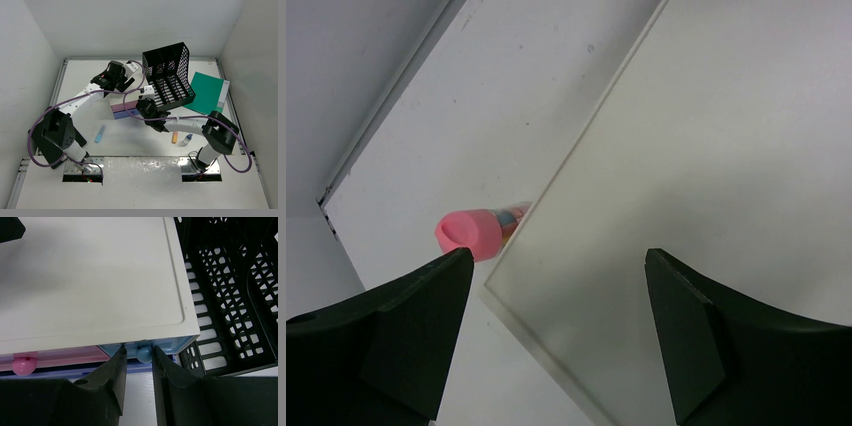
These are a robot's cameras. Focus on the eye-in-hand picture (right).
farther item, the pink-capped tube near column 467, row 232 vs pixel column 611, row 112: the pink-capped tube near column 467, row 232
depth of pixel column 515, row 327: 7 inches
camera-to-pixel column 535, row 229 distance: 7 inches
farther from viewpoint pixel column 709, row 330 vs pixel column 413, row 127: pixel column 413, row 127
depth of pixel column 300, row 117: 18 inches
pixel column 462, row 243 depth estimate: 10 inches
